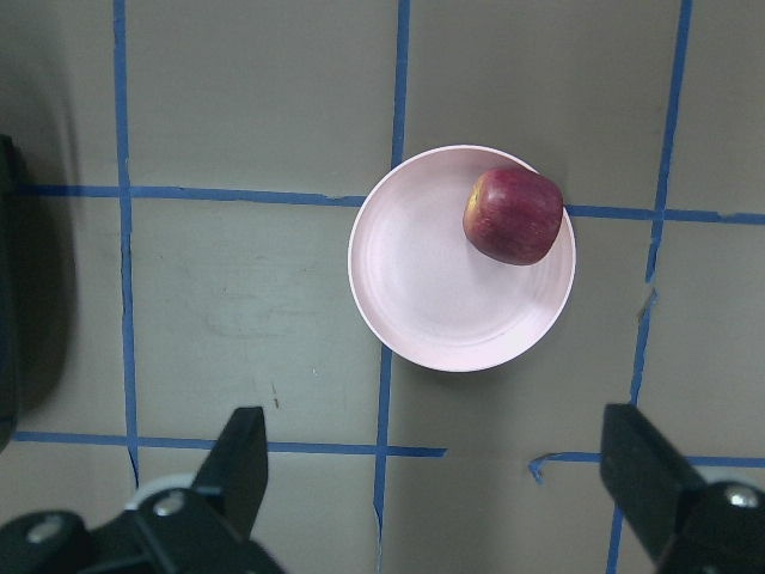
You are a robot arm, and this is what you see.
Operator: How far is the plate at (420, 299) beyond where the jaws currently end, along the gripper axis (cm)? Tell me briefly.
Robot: Depth-wise, along the approach, the plate at (420, 299) lies in front of the fingers by 34.8cm.
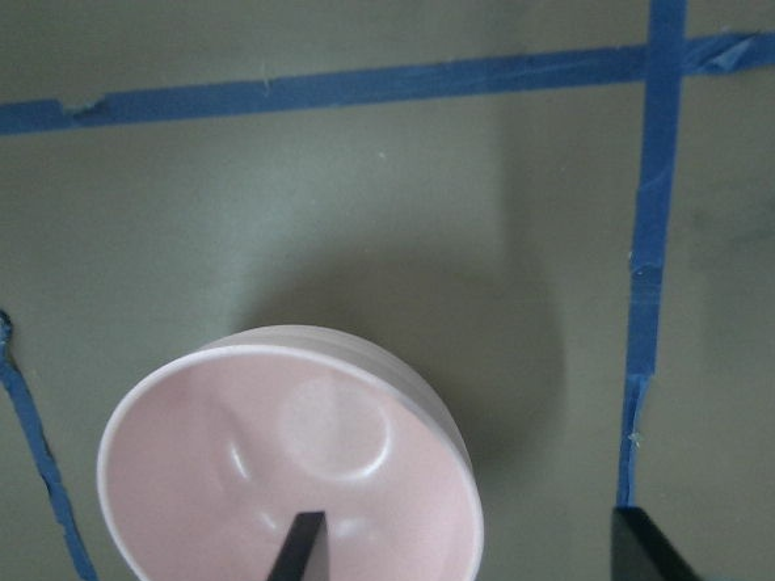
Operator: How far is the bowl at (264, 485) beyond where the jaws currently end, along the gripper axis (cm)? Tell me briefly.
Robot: Depth-wise, along the approach, the bowl at (264, 485) lies in front of the fingers by 8.3cm.
